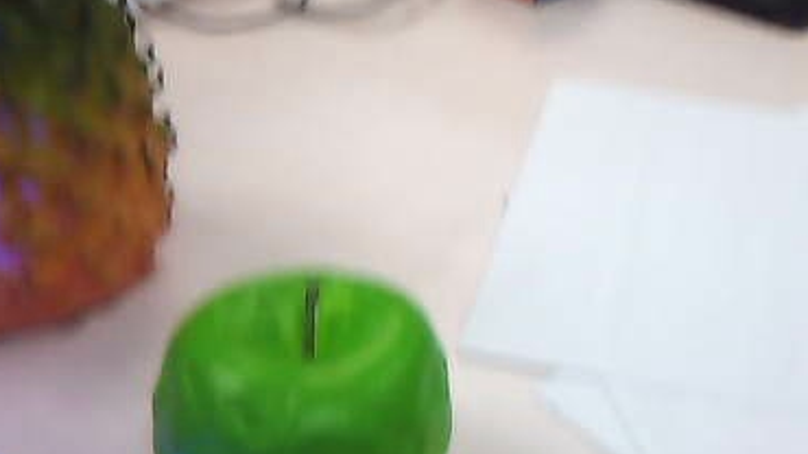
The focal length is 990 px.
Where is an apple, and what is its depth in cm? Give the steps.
Position in the image: (300, 398)
Edges: (153, 419), (450, 419)
Size in pixels = 450 - 153 = 297 px
True size ≈ 7.5 cm
Distance = focal length × true size / size in pixels = 990 × 7.5 / 297 = 25.0 cm
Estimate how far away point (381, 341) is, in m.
0.258
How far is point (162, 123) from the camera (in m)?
0.347
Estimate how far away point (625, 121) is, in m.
0.485
